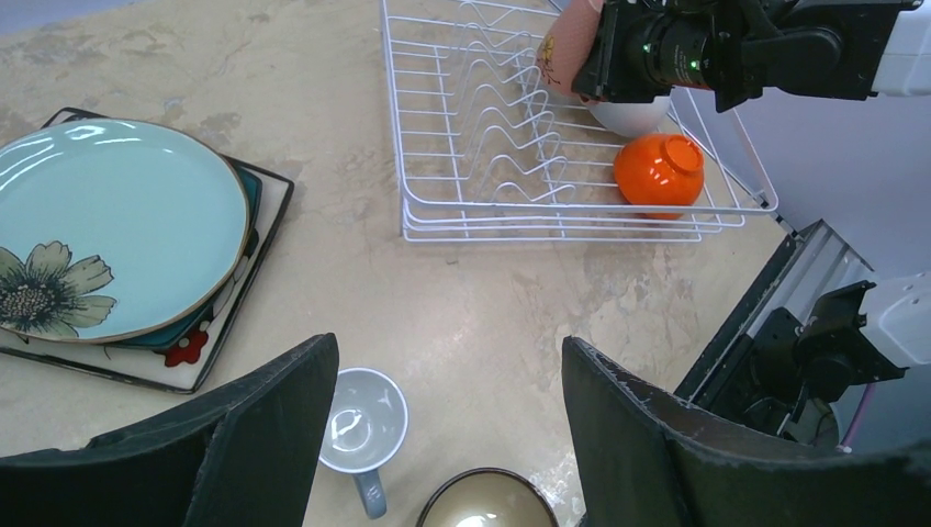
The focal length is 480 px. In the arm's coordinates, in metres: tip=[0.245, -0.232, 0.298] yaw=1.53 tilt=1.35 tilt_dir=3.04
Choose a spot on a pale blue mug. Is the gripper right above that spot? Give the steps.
Pale blue mug: at (367, 423)
Where the gripper would land: (375, 443)
Error right in the image ≈ -0.007 m
Error up in the image ≈ 0.015 m
Image right, in the arm's axes = (cos(yaw), sin(yaw)) = (cos(1.53), sin(1.53)) = (0.041, 0.999)
Image up, in the arm's axes = (-sin(yaw), cos(yaw)) = (-0.999, 0.041)
Move = error right × image right + error up × image up = -0.007 × (0.041, 0.999) + 0.015 × (-0.999, 0.041) = (-0.015, -0.006) m
Goal = tip + move = (0.245, -0.232) + (-0.015, -0.006) = (0.230, -0.238) m
Length of the move = √((-0.015)² + (-0.006)²) = 0.016 m
Lined up (within 0.02 m)? 0.016 < 0.02, so yes
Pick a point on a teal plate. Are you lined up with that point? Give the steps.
Teal plate: at (124, 202)
Where the gripper would land: (375, 443)
Error right in the image ≈ -0.220 m
Error up in the image ≈ 0.179 m
Image right, in the arm's axes = (cos(yaw), sin(yaw)) = (cos(1.53), sin(1.53)) = (0.041, 0.999)
Image up, in the arm's axes = (-sin(yaw), cos(yaw)) = (-0.999, 0.041)
Move = error right × image right + error up × image up = -0.220 × (0.041, 0.999) + 0.179 × (-0.999, 0.041) = (-0.188, -0.212) m
Goal = tip + move = (0.245, -0.232) + (-0.188, -0.212) = (0.057, -0.444) m
Length of the move = √((-0.188)² + (-0.212)²) = 0.283 m
Lined up (within 0.02 m)? 0.283 ≥ 0.02, so no
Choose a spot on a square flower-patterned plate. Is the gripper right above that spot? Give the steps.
Square flower-patterned plate: at (172, 370)
Where the gripper would land: (375, 443)
Error right in the image ≈ -0.154 m
Error up in the image ≈ 0.051 m
Image right, in the arm's axes = (cos(yaw), sin(yaw)) = (cos(1.53), sin(1.53)) = (0.041, 0.999)
Image up, in the arm's axes = (-sin(yaw), cos(yaw)) = (-0.999, 0.041)
Move = error right × image right + error up × image up = -0.154 × (0.041, 0.999) + 0.051 × (-0.999, 0.041) = (-0.057, -0.152) m
Goal = tip + move = (0.245, -0.232) + (-0.057, -0.152) = (0.188, -0.384) m
Length of the move = √((-0.057)² + (-0.152)²) = 0.162 m
Lined up (within 0.02 m)? 0.162 ≥ 0.02, so no
